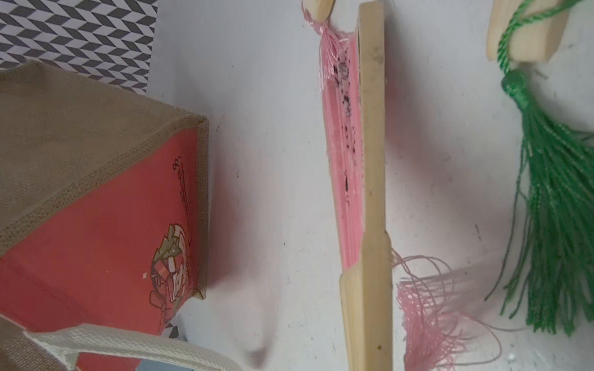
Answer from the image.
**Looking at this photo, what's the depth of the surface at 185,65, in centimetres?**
about 43.7 cm

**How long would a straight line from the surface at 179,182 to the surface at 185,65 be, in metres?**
about 0.172 m

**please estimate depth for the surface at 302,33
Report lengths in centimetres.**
about 22.3 cm

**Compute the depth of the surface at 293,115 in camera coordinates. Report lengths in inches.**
about 9.3 in

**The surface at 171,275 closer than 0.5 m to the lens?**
yes

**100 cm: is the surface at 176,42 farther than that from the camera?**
no

